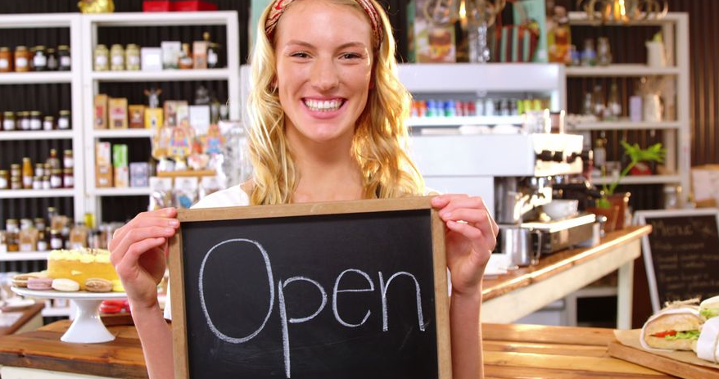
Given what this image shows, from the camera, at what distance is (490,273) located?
9.47 feet

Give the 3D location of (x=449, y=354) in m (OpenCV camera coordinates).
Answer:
(0.14, 0.25, 1.19)

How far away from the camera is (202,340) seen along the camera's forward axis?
1203mm

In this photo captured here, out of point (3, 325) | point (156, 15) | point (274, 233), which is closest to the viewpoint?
point (274, 233)

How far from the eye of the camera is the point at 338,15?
137 cm

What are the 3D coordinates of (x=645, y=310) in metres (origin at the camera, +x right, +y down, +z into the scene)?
(2.01, 0.85, 5.55)

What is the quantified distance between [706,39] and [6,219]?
5587 mm

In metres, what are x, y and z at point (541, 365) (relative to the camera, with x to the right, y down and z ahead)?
(0.41, 0.40, 1.79)

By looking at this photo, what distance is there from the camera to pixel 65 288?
2155 mm

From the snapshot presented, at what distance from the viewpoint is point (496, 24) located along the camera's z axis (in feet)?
19.3

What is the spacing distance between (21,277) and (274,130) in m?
1.19

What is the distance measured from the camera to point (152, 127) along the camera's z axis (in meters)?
5.36

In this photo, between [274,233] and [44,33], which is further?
[44,33]

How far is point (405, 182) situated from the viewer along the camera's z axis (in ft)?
5.14

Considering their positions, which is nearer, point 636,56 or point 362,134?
point 362,134

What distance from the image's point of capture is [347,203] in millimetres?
1212

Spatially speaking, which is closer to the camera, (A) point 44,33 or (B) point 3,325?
(B) point 3,325

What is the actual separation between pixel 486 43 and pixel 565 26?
2.10ft

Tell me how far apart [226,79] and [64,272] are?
11.9 feet

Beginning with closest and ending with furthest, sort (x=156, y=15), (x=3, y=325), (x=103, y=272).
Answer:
(x=103, y=272) < (x=3, y=325) < (x=156, y=15)

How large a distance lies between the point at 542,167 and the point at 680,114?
3.00 meters

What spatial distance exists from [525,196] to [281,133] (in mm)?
2042

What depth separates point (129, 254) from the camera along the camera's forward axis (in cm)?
119
